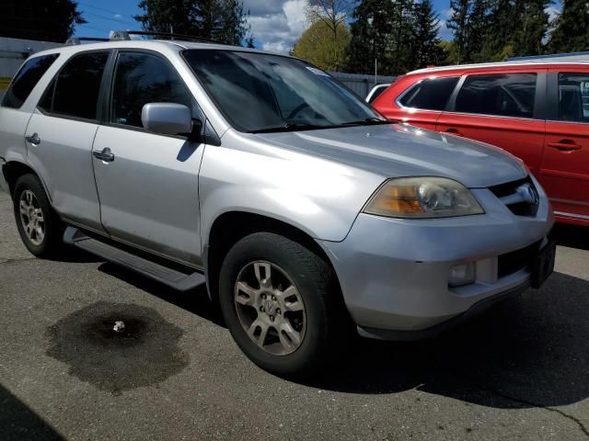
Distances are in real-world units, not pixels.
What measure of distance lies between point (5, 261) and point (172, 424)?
9.83 feet

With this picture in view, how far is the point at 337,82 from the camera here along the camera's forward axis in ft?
13.8

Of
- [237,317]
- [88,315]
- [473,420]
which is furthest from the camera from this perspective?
[88,315]

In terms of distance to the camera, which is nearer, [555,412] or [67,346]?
[555,412]

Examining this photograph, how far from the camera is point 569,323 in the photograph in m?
3.46

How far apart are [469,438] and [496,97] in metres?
4.12

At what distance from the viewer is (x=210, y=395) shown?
2.67 m

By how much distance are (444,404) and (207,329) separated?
1528 millimetres

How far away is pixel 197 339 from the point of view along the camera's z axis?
3270mm

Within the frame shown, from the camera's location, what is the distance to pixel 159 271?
336 centimetres

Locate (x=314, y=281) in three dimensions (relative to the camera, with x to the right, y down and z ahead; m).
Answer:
(0.09, 0.28, 2.49)

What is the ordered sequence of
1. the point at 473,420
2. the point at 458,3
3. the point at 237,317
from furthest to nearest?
the point at 458,3, the point at 237,317, the point at 473,420

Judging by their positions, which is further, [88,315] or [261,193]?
[88,315]

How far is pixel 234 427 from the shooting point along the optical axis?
243cm

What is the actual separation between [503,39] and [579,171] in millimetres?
64461

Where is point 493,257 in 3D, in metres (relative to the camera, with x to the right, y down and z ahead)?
(0.92, 0.17, 2.48)

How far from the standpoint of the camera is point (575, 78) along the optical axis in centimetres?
510

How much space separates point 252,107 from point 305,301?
1.25m

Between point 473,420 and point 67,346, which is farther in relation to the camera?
point 67,346

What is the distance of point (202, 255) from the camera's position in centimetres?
304

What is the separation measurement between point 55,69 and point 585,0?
56990mm

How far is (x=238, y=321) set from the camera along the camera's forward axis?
294 centimetres

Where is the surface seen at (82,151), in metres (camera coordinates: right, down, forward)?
(-1.48, -0.48, 3.73)
